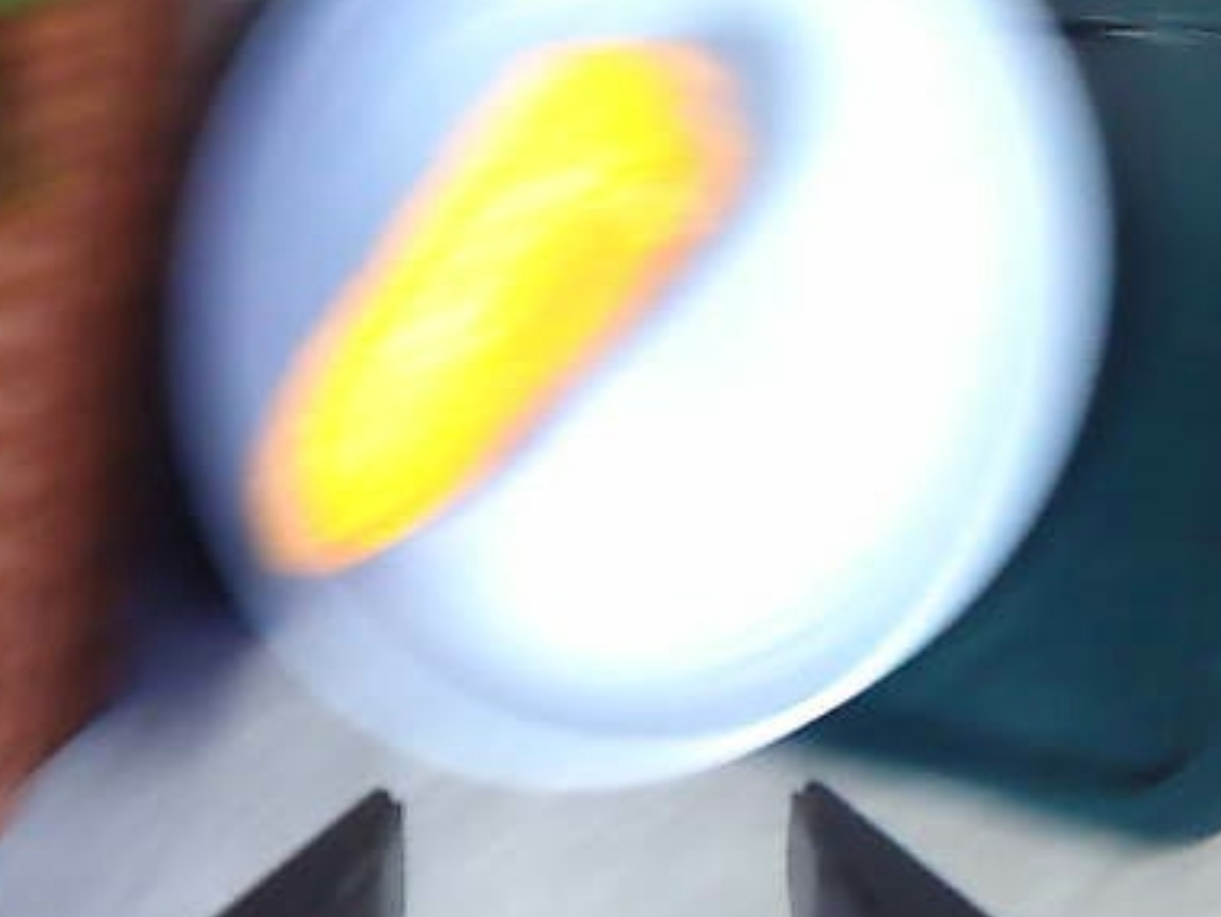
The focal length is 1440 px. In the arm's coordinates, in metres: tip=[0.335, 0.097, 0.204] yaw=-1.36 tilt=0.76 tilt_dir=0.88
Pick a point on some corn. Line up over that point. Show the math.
Corn: pixel (498, 296)
Going straight down, the gripper lands at: (1057, 808)
Error right in the picture ≈ -0.088 m
Error up in the picture ≈ 0.096 m
Picture right, in the arm's axes = (cos(yaw), sin(yaw)) = (cos(-1.36), sin(-1.36)) = (0.209, -0.978)
Picture up, in the arm's axes = (-sin(yaw), cos(yaw)) = (0.978, 0.209)
Move = error right * picture right + error up * picture up = -0.088 * (0.209, -0.978) + 0.096 * (0.978, 0.209) = (0.075, 0.106) m
New position = tip + move = (0.335, 0.097) + (0.075, 0.106) = (0.410, 0.203) m
Length of the move = sqrt(0.075^2 + 0.106^2) = 0.130 m
Lined up already (within 0.02 m)? 0.130 >= 0.02, so no
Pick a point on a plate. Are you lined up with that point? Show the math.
Plate: pixel (918, 456)
Going straight down, the gripper lands at: (1057, 808)
Error right in the picture ≈ -0.020 m
Error up in the picture ≈ 0.067 m
Picture right, in the arm's axes = (cos(yaw), sin(yaw)) = (cos(-1.36), sin(-1.36)) = (0.209, -0.978)
Picture up, in the arm's axes = (-sin(yaw), cos(yaw)) = (0.978, 0.209)
Move = error right * picture right + error up * picture up = -0.020 * (0.209, -0.978) + 0.067 * (0.978, 0.209) = (0.061, 0.034) m
New position = tip + move = (0.335, 0.097) + (0.061, 0.034) = (0.396, 0.131) m
Length of the move = sqrt(0.061^2 + 0.034^2) = 0.070 m
Lined up (within 0.02 m)? 0.070 >= 0.02, so no
